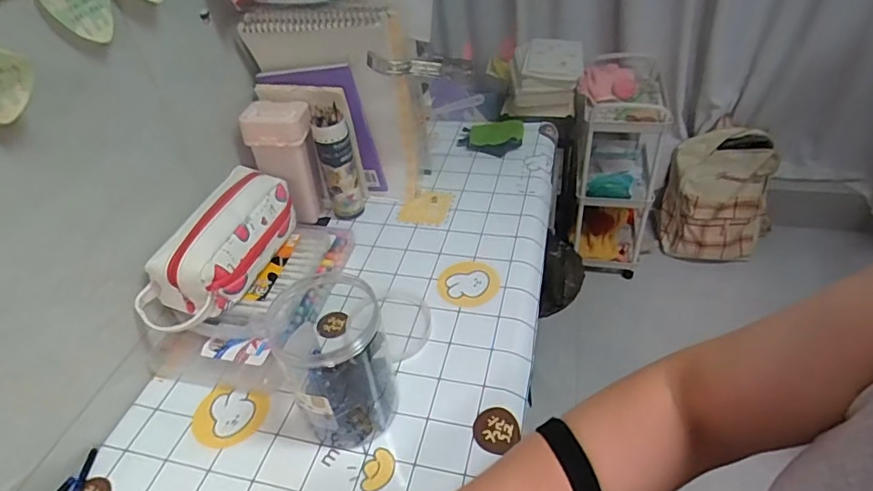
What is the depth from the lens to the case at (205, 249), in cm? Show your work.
Edges: (286, 181), (148, 326)
Actual size parallel to the image plane ≈ 23.3 cm
Size in the image = √((286 − 148)² + (326 − 181)²) = 200 px
Focal length ≈ 520 px
Depth = focal length × actual size ÷ size in the image = 520 × 23.3 ÷ 200 = 60.6 cm
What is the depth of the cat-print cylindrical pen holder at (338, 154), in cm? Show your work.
Edges: (323, 108), (352, 219)
Actual size parallel to the image plane ≈ 16.6 cm
Size in the image = √((352 − 323)² + (219 − 108)²) = 115 px
Depth = focal length × actual size ÷ size in the image = 520 × 16.6 ÷ 115 = 75.1 cm
